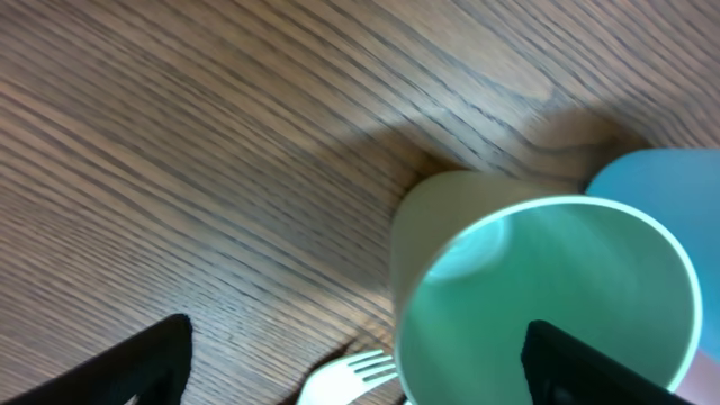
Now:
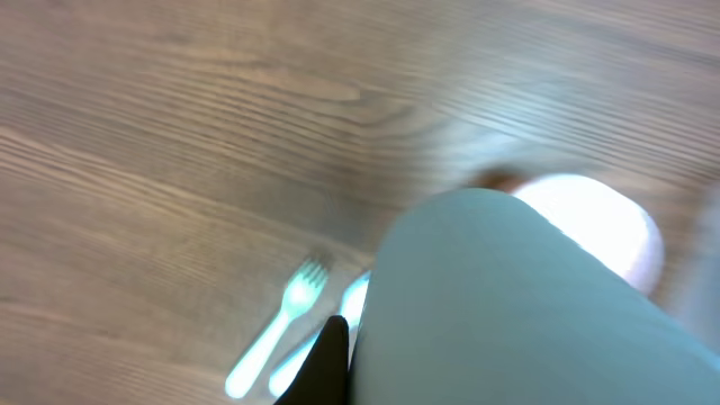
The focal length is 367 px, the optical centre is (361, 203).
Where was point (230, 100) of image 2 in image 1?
[308, 22]
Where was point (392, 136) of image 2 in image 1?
[567, 176]
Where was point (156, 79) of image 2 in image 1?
out of view
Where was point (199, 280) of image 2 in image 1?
hidden
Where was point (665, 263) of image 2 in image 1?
out of view
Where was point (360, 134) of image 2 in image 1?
[521, 158]
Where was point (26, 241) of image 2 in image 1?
out of view
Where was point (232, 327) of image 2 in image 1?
out of view
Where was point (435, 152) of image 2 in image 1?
hidden
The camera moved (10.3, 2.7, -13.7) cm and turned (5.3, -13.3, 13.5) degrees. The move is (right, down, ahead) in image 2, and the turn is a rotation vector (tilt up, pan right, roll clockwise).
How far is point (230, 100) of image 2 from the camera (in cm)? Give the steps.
Same point in image 1: (308, 22)
Lens distortion: small
Without the rotation = (308, 22) rotated by (-5.3, 13.3, -13.5) degrees = (359, 72)
Disparity in x = 359 - 230 = 129 px
Pixels from centre = 359 - 361 = -2 px
Depth = (focal length * move right - pixels from centre * move ahead) / disparity = (367 * 10.3 - (-2) * (-13.7)) / 129 = (3780.1 - 27.4) / 129 = 3752.7 / 129 = 29.1 cm
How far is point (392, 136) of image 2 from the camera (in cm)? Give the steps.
Same point in image 1: (567, 176)
Lens distortion: small
Without the rotation = (567, 176) rotated by (-5.3, 13.3, -13.5) degrees = (684, 142)
Disparity in x = 684 - 392 = 292 px
Pixels from centre = 684 - 361 = 323 px
Depth = (focal length * move right - pixels from centre * move ahead) / disparity = (367 * 10.3 - 323 * (-13.7)) / 292 = (3780.1 - (-4425.1)) / 292 = 8205.2 / 292 = 28.1 cm
